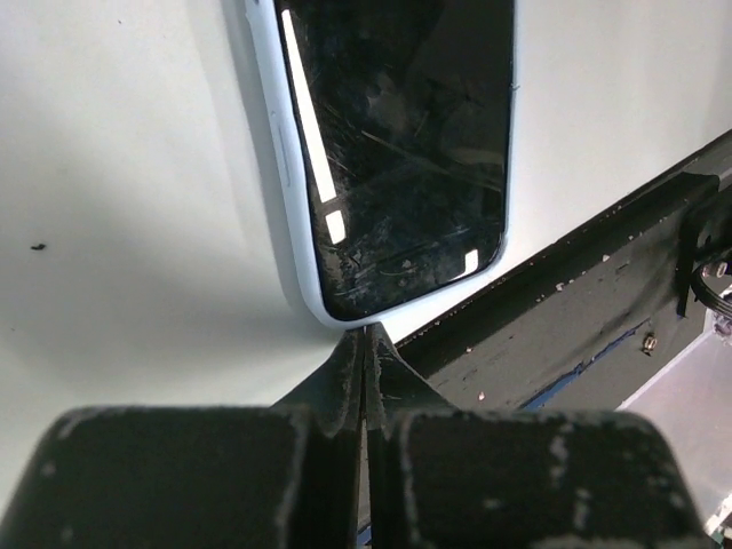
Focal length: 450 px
the black base rail @ (595, 299) distance from pixel (563, 215) (inches)	2.3
pixel (345, 72) distance from pixel (663, 248) (inches)	8.5
pixel (596, 229) distance from pixel (229, 349) (inches)	7.0
pixel (85, 95) distance from pixel (328, 87) (inches)	2.0
the black base rail @ (595, 299) distance from viewpoint (inches)	8.6
pixel (563, 215)/pixel (345, 72) farther from lens	pixel (563, 215)
pixel (328, 87) z-depth (inches)	4.2
measured depth of pixel (596, 229) (inches)	8.4
